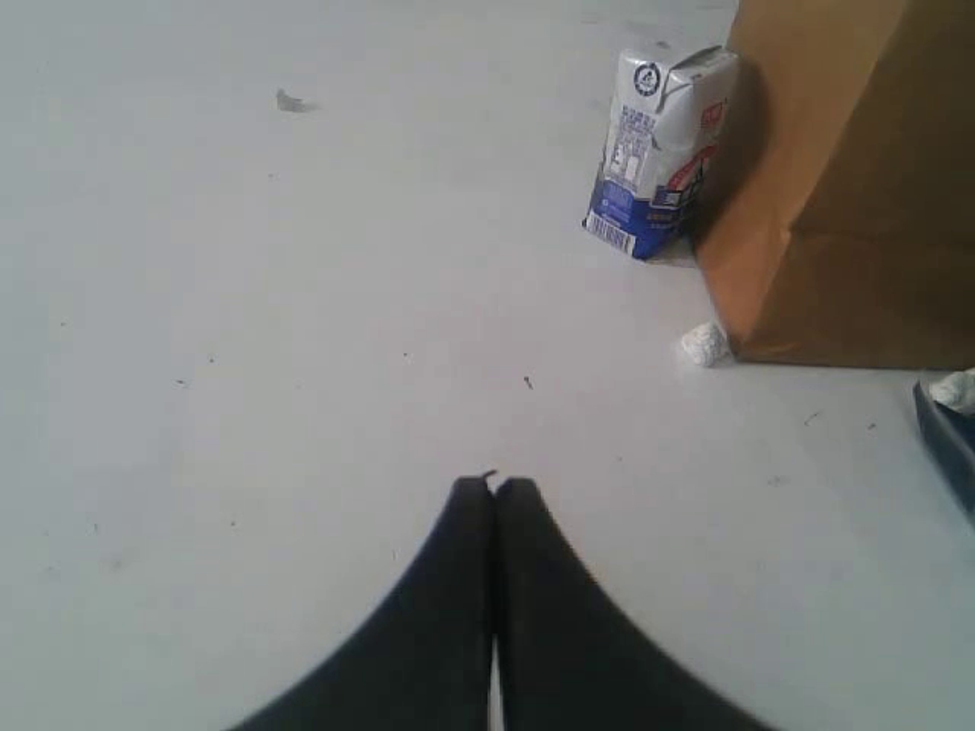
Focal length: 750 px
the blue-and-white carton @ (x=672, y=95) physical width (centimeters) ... 5.0
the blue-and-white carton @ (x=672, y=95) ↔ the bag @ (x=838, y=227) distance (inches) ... 3.5
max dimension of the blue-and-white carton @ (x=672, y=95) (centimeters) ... 10.4
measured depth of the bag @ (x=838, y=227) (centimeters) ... 29.2
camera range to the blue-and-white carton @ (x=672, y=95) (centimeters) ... 32.4
